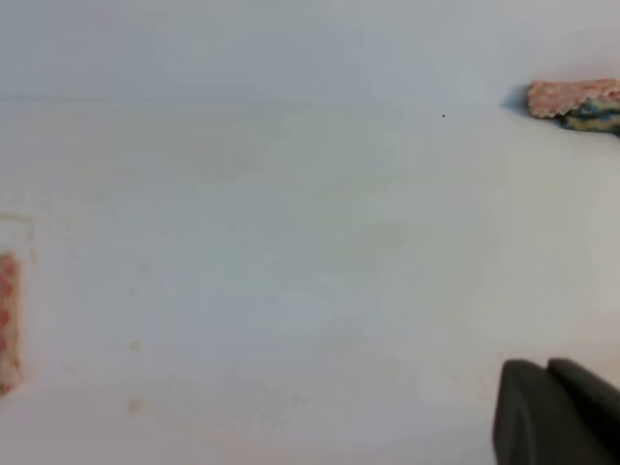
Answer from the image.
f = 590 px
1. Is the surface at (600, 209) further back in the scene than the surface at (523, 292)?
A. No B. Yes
B
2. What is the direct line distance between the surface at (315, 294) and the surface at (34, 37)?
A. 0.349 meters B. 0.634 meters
A
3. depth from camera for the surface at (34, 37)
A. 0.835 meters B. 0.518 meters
B
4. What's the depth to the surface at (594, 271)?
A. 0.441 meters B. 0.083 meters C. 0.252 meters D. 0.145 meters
A
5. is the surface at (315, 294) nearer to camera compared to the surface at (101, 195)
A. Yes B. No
A
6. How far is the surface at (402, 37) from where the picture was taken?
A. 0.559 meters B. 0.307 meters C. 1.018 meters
A
